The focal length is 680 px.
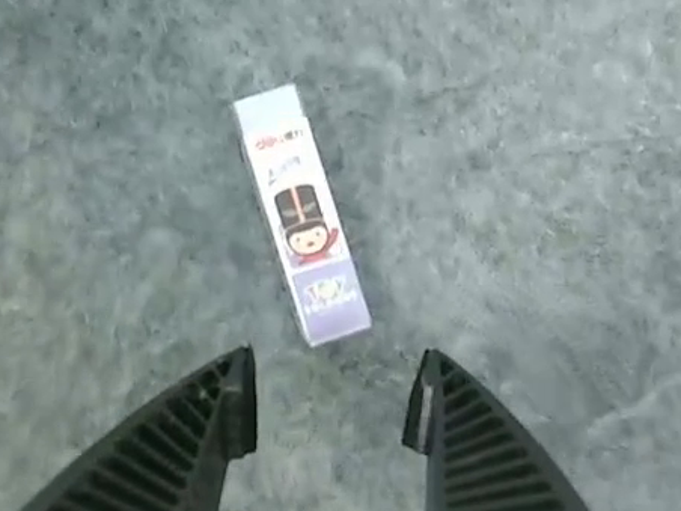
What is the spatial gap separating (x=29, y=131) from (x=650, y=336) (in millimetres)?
173

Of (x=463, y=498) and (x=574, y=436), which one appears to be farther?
(x=574, y=436)

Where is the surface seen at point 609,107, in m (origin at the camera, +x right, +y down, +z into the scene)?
(0.075, -0.041, 0.195)

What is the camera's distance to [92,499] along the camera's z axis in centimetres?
9.1

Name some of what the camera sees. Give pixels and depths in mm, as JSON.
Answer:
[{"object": "small white eraser box", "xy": [302, 214], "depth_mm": 166}]

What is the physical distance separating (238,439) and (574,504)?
57mm

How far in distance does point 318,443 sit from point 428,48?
0.363 feet

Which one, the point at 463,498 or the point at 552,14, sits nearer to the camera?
the point at 463,498

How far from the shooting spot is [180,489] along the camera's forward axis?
0.320 feet

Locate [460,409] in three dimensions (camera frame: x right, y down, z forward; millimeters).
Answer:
(20, 26, 116)

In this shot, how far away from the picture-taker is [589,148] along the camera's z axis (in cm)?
19.2

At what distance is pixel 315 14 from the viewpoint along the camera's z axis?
18.7 cm

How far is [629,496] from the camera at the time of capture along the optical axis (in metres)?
0.181

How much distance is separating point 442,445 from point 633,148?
124mm

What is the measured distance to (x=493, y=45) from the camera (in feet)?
0.631

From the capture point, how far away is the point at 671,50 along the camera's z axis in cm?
19.9

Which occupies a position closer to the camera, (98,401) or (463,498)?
(463,498)

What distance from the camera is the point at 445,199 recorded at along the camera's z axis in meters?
0.185
